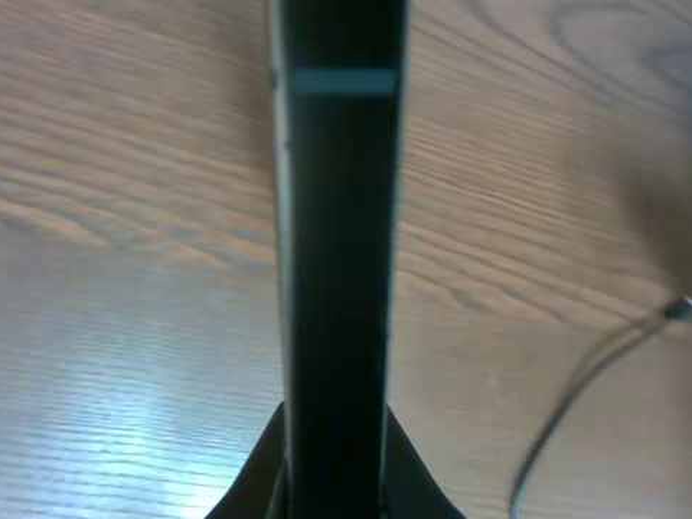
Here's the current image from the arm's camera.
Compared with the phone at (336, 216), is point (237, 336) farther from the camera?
Yes
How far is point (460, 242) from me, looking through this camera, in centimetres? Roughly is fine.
About 36 cm
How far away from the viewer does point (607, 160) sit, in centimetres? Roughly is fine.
About 40 cm
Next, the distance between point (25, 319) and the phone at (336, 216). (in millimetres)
About 299 mm
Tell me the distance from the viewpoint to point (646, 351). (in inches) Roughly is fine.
About 16 in
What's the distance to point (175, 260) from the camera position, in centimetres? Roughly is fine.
About 30 cm
